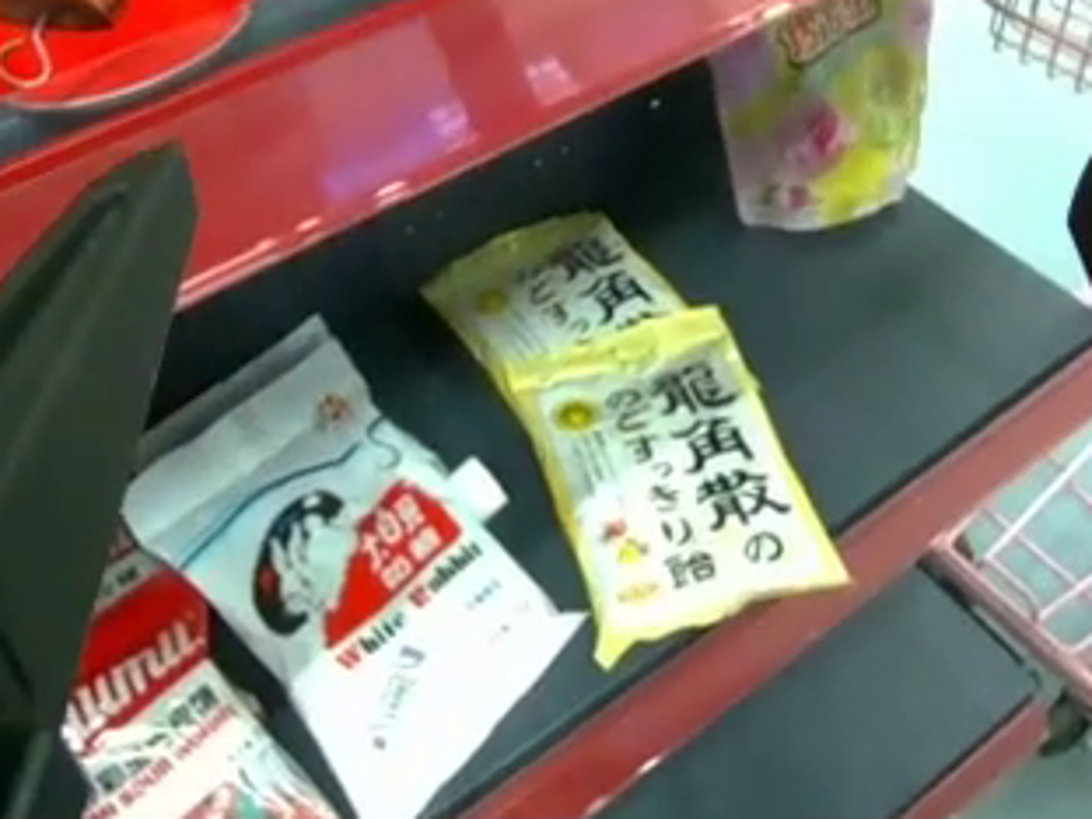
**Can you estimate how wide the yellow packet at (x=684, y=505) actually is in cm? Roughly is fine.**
My estimate is 13 cm.

